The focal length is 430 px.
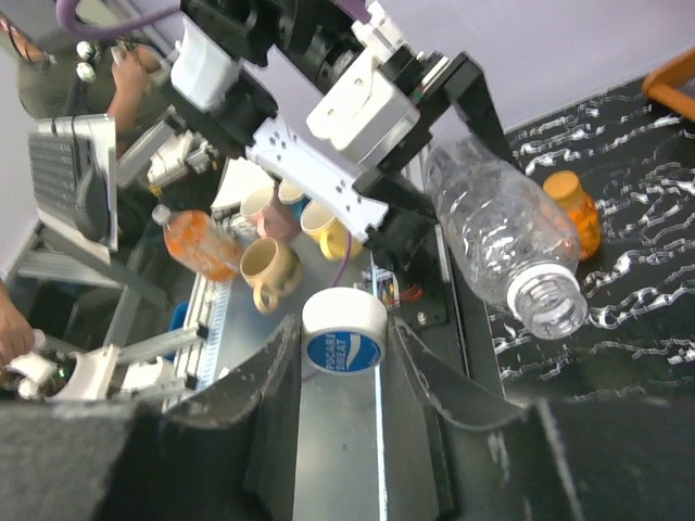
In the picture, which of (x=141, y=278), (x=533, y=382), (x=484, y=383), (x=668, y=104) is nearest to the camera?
(x=533, y=382)

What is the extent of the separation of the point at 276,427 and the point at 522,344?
1.712ft

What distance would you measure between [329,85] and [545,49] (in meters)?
0.570

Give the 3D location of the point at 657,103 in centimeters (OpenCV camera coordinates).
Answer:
(45.0, -23.8, 61.8)

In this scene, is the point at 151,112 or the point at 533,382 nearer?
the point at 533,382

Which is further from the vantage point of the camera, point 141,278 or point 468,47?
point 141,278

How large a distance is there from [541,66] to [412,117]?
640 mm

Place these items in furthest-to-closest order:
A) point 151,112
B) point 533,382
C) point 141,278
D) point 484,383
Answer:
point 141,278 → point 151,112 → point 484,383 → point 533,382

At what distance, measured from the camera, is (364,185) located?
26.9cm

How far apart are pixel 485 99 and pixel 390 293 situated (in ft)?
1.467

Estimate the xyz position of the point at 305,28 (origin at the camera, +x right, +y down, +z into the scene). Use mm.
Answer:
(-30, -155, 277)

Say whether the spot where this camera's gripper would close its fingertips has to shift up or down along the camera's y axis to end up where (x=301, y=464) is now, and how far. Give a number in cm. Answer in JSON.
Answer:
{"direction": "down", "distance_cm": 2.8}

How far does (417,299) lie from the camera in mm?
639

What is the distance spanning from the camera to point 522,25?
662 mm

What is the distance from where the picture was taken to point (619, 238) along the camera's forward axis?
0.543 meters

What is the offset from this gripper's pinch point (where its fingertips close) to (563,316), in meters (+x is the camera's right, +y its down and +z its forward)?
(0.096, 0.003, 0.039)

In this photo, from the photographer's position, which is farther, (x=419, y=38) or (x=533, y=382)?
(x=419, y=38)

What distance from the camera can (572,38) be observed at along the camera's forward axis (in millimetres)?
676

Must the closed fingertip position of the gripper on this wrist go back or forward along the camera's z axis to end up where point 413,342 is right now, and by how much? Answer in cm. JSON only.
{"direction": "back", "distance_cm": 3.9}

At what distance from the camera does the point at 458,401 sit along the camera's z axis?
73 millimetres

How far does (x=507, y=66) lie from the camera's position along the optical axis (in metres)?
0.715

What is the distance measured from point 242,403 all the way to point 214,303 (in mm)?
882

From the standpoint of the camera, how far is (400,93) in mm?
203

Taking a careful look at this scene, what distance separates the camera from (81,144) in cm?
60.6

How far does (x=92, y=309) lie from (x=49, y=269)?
1.559 feet

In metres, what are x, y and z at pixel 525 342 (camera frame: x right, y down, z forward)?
(0.218, 0.098, 0.534)

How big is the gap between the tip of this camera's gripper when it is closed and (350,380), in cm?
50.7
